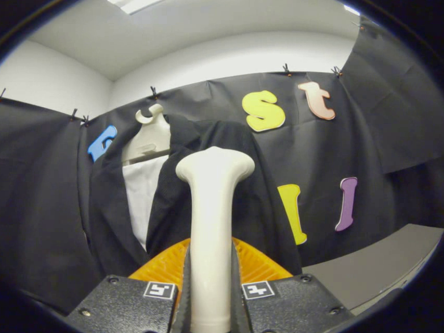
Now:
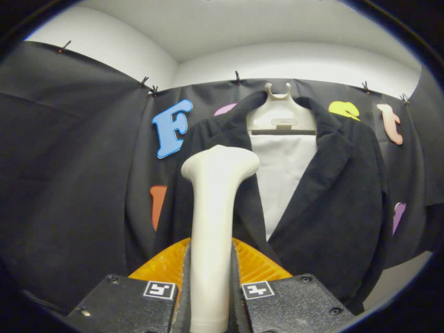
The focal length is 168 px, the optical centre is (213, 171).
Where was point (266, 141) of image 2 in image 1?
[132, 171]
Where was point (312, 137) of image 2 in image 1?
[166, 157]
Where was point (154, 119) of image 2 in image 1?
[89, 150]
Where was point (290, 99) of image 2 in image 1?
[159, 120]
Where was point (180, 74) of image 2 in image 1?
[113, 94]
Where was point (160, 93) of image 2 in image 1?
[91, 122]
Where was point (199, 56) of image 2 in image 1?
[128, 73]
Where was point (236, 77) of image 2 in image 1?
[153, 92]
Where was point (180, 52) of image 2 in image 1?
[112, 70]
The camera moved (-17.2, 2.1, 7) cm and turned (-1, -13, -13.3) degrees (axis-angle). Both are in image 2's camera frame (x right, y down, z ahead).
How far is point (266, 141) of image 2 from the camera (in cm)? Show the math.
Same point in image 1: (132, 171)
Lens distortion: too large to triangulate
Depth by eye ≈ 26.3 cm
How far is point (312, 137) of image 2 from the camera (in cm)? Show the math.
Same point in image 1: (166, 157)
Lens distortion: too large to triangulate
Depth by eye ≈ 23.5 cm
